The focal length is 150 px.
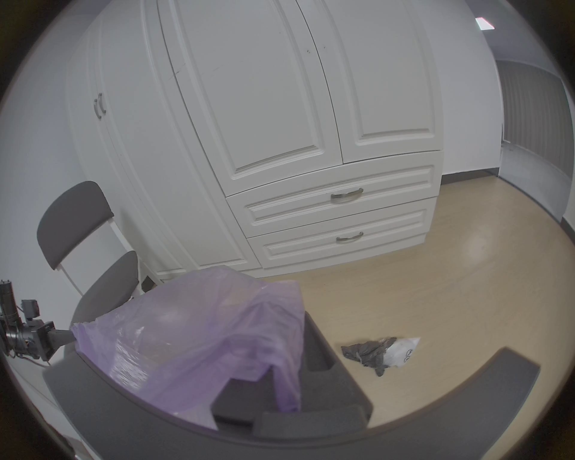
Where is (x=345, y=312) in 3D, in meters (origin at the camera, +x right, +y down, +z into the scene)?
(0.211, 0.301, 0.510)

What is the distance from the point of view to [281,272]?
0.733m

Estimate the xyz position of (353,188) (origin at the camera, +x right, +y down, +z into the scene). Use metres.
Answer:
(0.215, -0.137, 0.474)

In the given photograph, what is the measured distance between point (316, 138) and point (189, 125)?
0.386 m

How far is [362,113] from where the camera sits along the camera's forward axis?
0.346 m

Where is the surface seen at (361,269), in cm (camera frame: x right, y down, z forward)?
(33.0, 17.1, 64.0)

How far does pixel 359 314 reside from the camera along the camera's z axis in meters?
0.485

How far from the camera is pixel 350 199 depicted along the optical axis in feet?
1.633

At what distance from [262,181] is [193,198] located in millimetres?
270

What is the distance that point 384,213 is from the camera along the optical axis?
52.4 centimetres

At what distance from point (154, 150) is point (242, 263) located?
0.581 m

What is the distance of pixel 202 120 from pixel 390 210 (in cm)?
69.8

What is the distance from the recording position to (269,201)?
515 mm

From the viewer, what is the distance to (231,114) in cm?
35.8

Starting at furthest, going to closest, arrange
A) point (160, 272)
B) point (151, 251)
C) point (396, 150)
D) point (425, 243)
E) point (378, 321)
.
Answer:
1. point (160, 272)
2. point (151, 251)
3. point (425, 243)
4. point (378, 321)
5. point (396, 150)

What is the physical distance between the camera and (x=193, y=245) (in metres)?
0.646

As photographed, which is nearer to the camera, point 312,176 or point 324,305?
point 312,176

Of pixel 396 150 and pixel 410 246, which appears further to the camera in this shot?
pixel 410 246

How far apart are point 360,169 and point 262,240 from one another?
0.434 metres

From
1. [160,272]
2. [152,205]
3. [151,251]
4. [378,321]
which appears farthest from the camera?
[160,272]

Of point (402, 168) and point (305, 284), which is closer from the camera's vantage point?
point (402, 168)

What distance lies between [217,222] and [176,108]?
420 mm

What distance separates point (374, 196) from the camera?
487 mm
